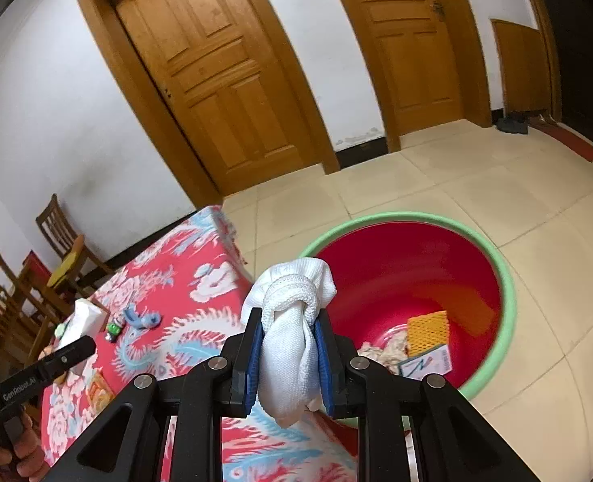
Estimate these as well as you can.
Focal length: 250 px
Input: what is distance of the surface at (484, 291) to the camera
A. 0.43 m
B. 0.21 m
Output: B.
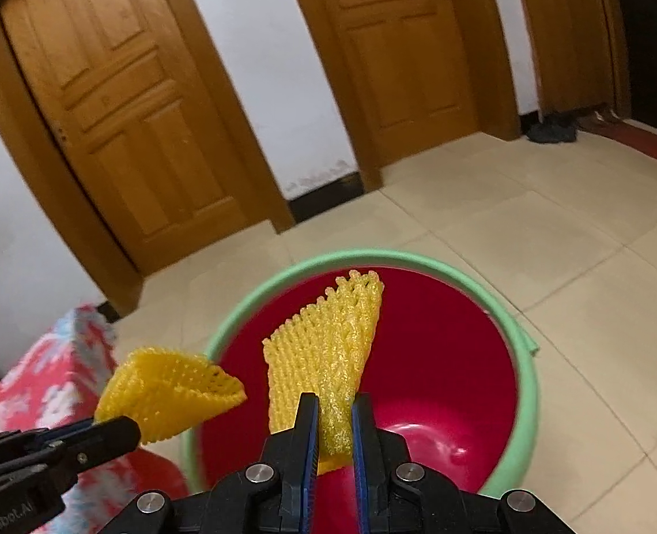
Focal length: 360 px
Input: what is distance of the surface at (412, 350) to the camera
A. 0.17 m
B. 0.24 m
C. 0.34 m
D. 0.12 m
Output: C.
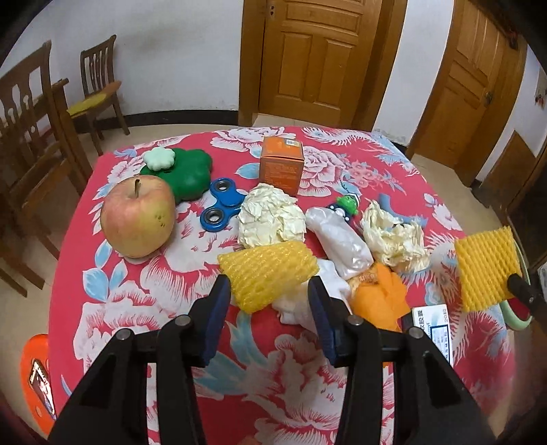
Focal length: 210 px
Input: what is distance of the surface at (370, 82) to the camera
A. 0.70 m
B. 0.44 m
C. 1.09 m
D. 0.28 m
Output: C.
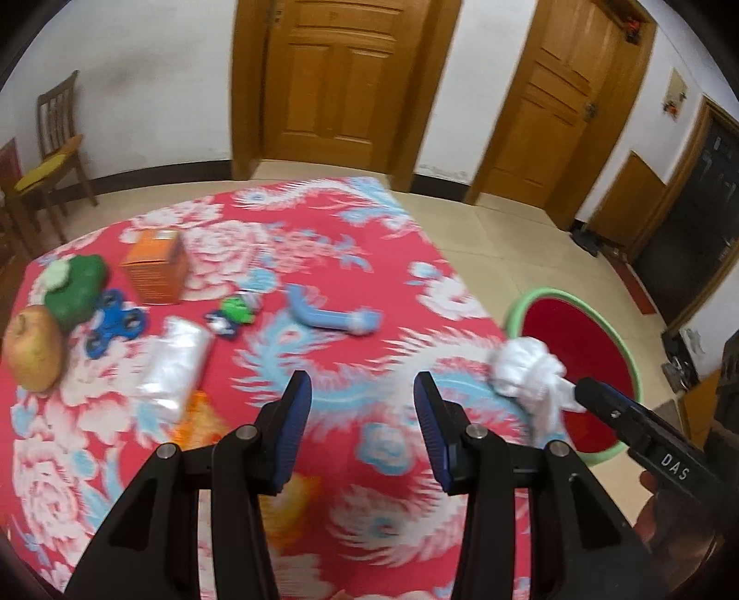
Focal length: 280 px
Input: what is distance of the surface at (489, 183) to the camera
A. 5.33 m
B. 0.95 m
C. 3.00 m
D. 1.69 m
Output: D.
